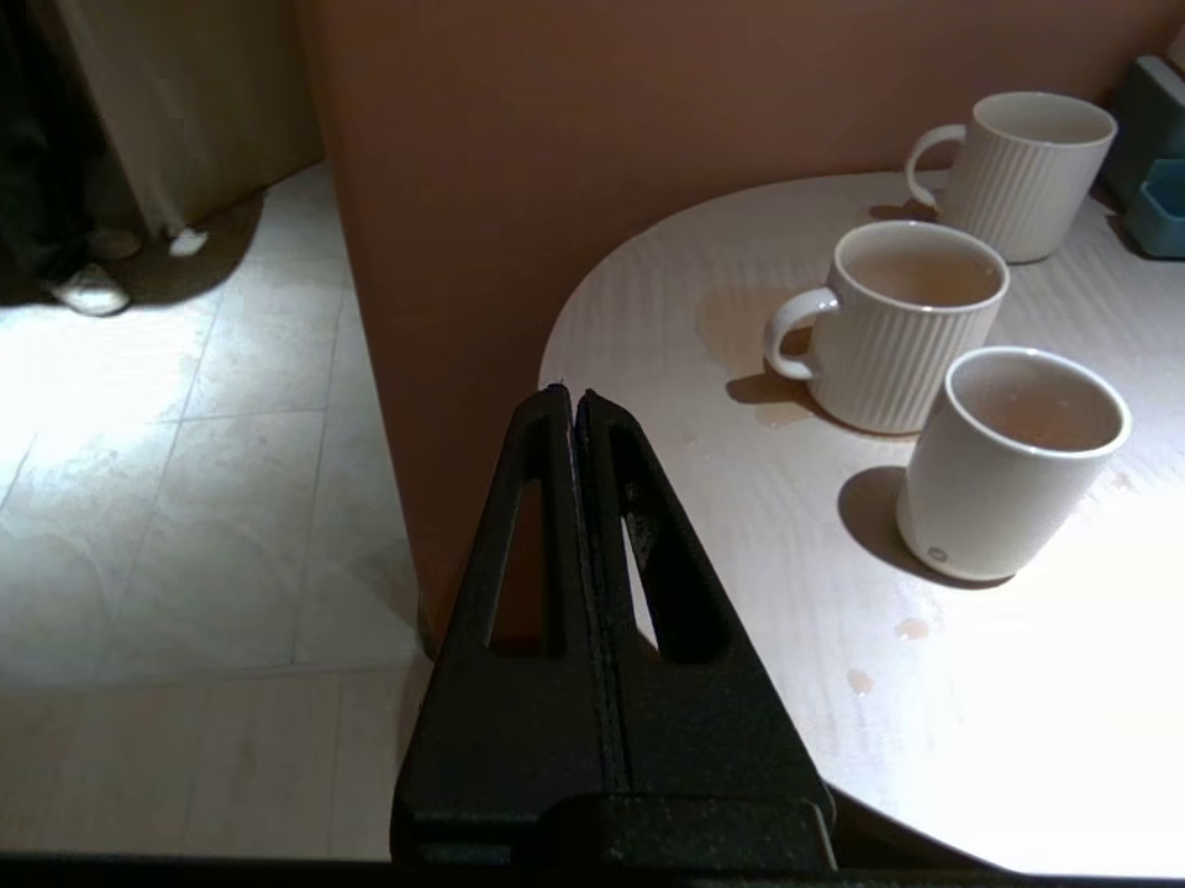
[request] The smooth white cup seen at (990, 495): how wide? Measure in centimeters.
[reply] 8.0cm.
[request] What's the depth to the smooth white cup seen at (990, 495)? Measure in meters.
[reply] 0.376m.
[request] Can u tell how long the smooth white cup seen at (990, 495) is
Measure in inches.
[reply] 4.7in.
